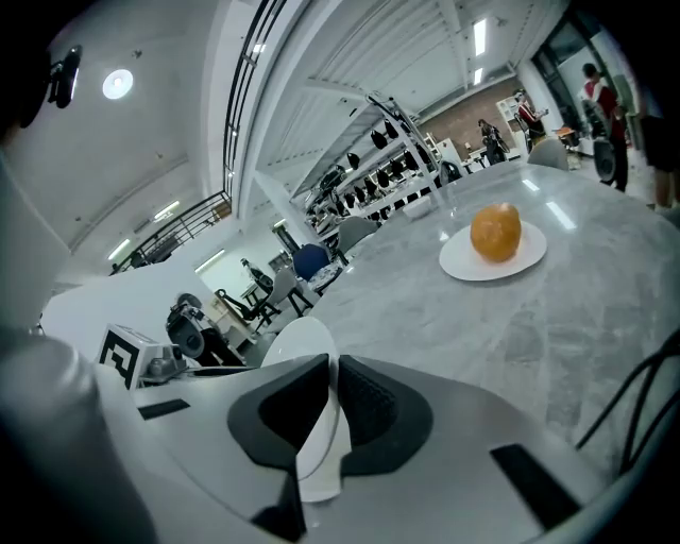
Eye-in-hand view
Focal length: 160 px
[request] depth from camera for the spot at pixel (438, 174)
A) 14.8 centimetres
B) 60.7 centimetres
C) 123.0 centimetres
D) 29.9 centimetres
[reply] C) 123.0 centimetres
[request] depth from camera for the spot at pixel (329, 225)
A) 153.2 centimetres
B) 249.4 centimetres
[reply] B) 249.4 centimetres
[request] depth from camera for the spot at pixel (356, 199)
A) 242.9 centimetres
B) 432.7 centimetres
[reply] A) 242.9 centimetres
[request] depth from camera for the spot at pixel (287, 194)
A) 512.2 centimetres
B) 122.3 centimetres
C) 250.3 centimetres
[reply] C) 250.3 centimetres
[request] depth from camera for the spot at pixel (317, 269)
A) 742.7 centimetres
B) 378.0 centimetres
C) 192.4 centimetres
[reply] C) 192.4 centimetres
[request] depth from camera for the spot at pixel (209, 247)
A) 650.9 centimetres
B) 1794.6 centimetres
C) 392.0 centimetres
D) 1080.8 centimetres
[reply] C) 392.0 centimetres
